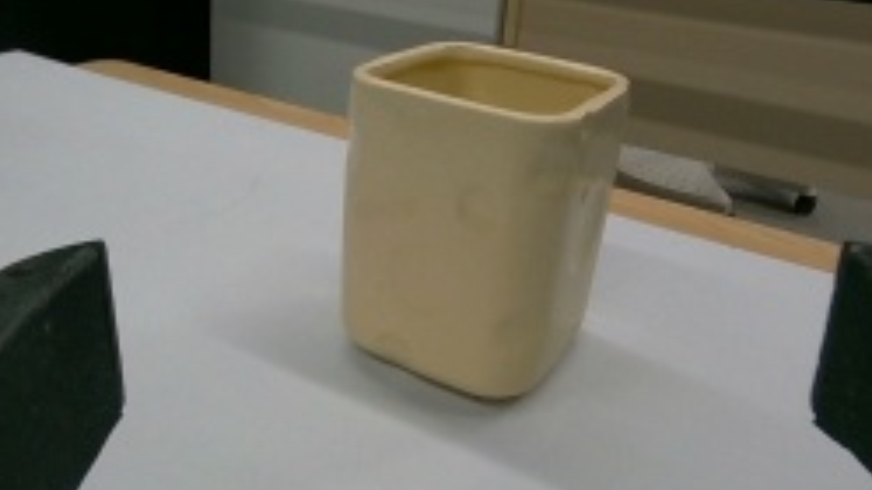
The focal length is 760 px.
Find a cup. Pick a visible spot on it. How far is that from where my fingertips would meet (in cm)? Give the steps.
Where the fingertips would meet: at (458, 267), depth ≈ 11.2 cm
Cup: at (481, 222), depth ≈ 23.6 cm
Ahead = object depth - fingertip depth = 23.6 - 11.2 = 12.4 cm
Right of the fingertips ≈ 1.7 cm
Down from the fingertips ≈ -0.7 cm
Distance = sqrt(ahead^2 + right^2 + down^2) = sqrt(12.4^2 + 1.7^2 + (-0.7)^2) = 12.5 cm
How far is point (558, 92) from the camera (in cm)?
29.1
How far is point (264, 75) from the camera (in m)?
1.881
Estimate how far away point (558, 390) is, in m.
0.280
